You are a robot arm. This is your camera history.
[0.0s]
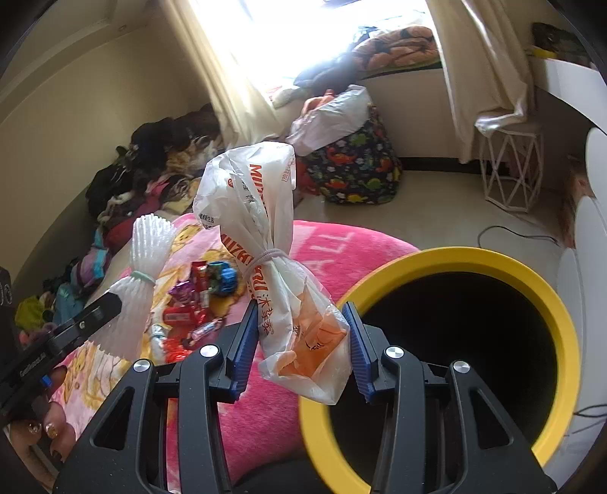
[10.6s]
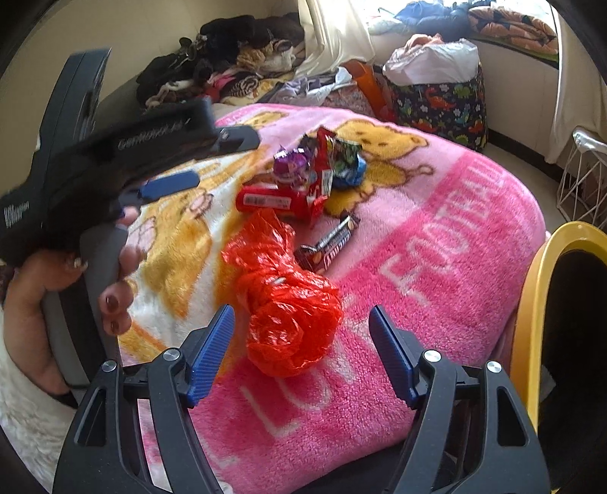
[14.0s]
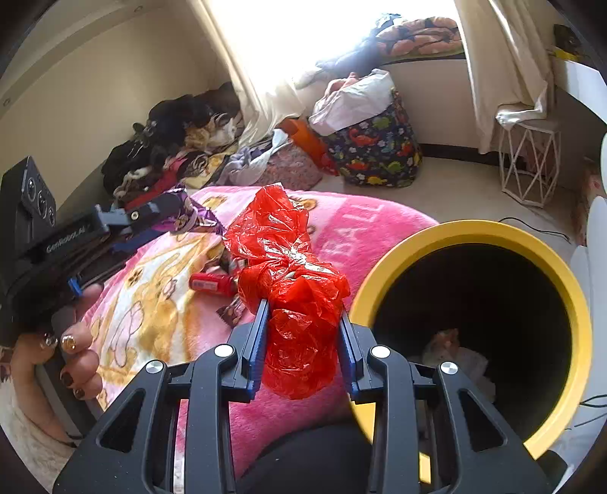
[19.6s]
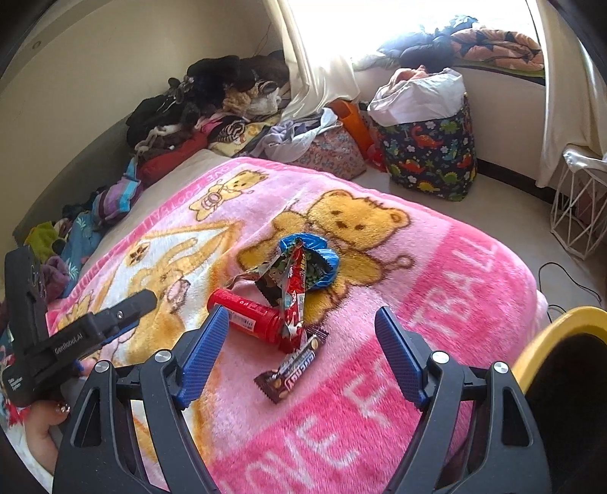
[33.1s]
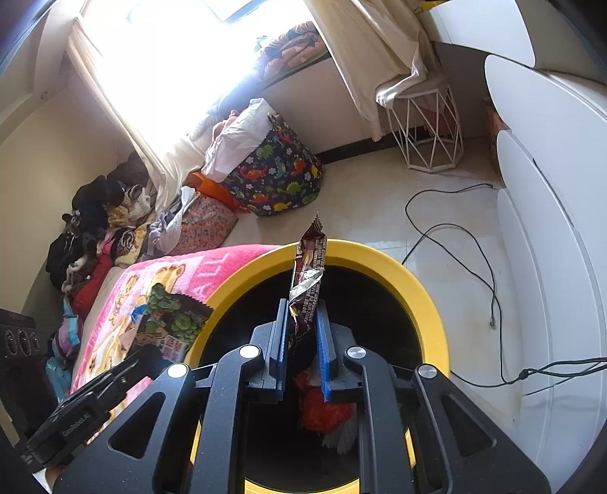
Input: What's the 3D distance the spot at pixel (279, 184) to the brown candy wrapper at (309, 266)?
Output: approx. 1105 millimeters
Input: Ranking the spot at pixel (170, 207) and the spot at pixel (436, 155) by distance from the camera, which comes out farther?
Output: the spot at pixel (170, 207)
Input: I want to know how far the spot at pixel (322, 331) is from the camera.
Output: approx. 93 millimeters
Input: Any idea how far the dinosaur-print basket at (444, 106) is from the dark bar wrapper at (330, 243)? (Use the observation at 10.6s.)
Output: approx. 1010 millimeters
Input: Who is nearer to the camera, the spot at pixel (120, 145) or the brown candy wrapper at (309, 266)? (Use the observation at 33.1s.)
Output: the brown candy wrapper at (309, 266)
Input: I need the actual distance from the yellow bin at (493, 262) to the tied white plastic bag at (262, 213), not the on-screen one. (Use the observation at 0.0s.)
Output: approx. 235 millimeters
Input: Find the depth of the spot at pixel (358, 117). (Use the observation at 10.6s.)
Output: approx. 363 millimeters
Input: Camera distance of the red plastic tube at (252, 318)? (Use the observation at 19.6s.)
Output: approx. 220 millimeters
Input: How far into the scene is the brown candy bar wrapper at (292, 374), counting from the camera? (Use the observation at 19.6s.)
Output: approx. 177 millimeters
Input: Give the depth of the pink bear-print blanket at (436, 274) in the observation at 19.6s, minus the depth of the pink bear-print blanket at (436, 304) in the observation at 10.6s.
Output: 60 millimeters
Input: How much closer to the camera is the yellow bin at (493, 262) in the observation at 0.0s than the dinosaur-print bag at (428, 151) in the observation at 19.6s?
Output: 663 millimeters
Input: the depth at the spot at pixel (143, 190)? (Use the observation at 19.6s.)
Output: approx. 1141 millimeters
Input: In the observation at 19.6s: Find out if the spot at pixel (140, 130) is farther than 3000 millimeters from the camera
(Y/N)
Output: N
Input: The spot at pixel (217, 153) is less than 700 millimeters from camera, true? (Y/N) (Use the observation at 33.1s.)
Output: N
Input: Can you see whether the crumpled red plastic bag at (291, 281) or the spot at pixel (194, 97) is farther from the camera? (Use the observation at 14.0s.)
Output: the spot at pixel (194, 97)
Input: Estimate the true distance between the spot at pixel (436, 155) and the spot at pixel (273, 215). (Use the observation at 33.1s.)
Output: approx. 981 millimeters
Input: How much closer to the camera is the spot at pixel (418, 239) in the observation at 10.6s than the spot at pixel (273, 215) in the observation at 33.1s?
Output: 1200 millimeters
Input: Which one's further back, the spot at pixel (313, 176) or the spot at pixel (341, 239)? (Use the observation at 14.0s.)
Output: the spot at pixel (313, 176)
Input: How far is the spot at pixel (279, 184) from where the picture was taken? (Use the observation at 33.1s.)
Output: approx. 1169 millimeters
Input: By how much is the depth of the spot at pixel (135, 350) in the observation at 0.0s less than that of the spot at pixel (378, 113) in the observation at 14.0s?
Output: 766 millimeters
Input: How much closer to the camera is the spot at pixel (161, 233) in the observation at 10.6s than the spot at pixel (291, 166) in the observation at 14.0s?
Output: 1115 millimeters
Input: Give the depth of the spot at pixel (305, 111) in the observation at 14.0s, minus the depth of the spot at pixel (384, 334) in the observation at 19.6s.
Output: 1444 millimeters
